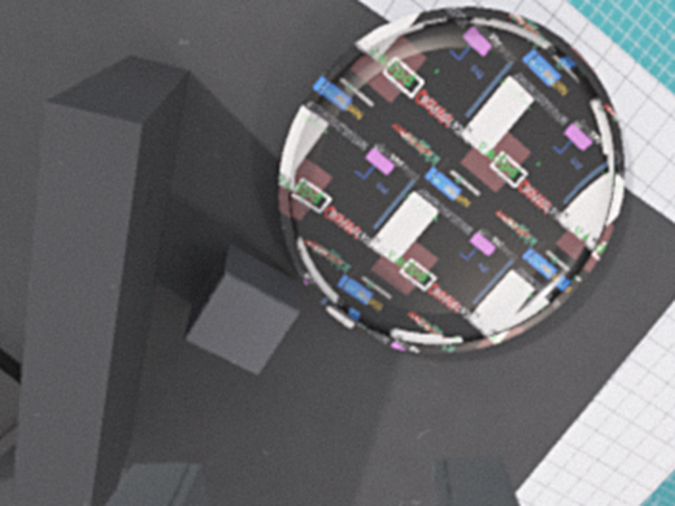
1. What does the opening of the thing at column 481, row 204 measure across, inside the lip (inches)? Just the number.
6.1
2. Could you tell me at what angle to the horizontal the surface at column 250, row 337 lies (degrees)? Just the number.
0
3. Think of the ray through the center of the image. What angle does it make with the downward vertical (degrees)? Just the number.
21
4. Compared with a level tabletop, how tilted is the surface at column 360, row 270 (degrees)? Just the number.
0
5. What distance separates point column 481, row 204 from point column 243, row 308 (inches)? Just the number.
4.9
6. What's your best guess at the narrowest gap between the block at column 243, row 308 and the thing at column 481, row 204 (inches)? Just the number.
0.2
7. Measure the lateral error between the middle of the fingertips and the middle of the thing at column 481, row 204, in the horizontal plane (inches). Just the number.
3.2
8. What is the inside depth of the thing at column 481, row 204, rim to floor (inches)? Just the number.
0.5
